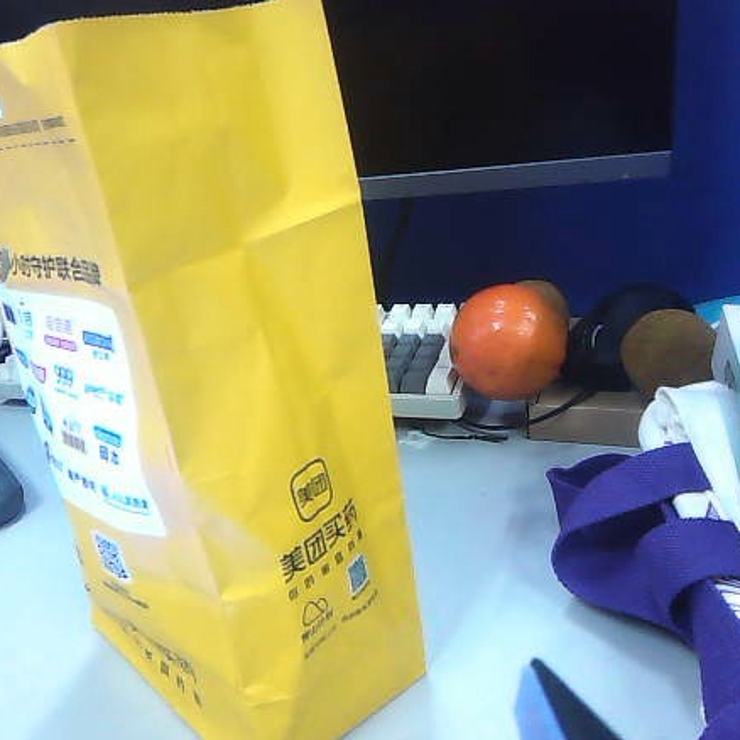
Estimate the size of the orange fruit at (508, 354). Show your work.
Actual size ≈ 7.9 cm
Edges: (508, 284), (508, 399)
Size in pixels = 399 - 284 = 115 px
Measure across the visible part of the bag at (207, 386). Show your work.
Actual size ≈ 14.0 cm
Edges: (44, 442), (375, 329)
Size in pixels = sqrt((375 - 44)^2 + (442 - 329)^2) = 350 px
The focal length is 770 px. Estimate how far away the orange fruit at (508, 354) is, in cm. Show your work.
Distance from the camera = focal length * actual size / size in pixels = 770 * 7.9 / 115 = 52.9 cm
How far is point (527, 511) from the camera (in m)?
0.46
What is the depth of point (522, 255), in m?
0.65
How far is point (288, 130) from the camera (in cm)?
24.7
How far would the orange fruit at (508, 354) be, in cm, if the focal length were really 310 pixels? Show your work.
Distance from the camera = focal length * actual size / size in pixels = 310 * 7.9 / 115 = 21.3 cm
